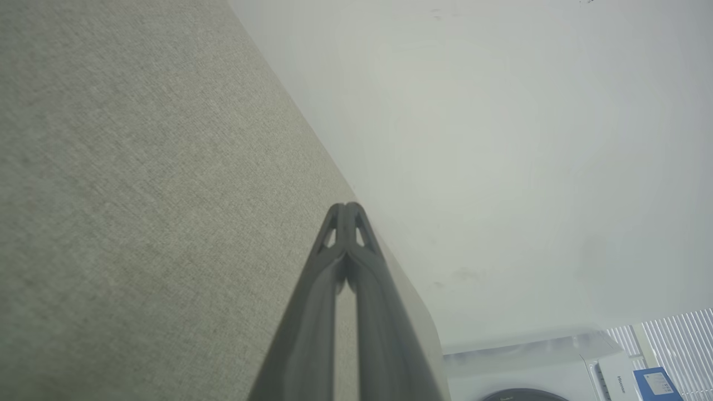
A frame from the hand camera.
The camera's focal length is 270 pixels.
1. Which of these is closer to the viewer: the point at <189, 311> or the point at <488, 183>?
the point at <189, 311>
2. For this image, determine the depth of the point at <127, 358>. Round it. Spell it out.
five inches
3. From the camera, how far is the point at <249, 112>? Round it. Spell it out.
eleven inches
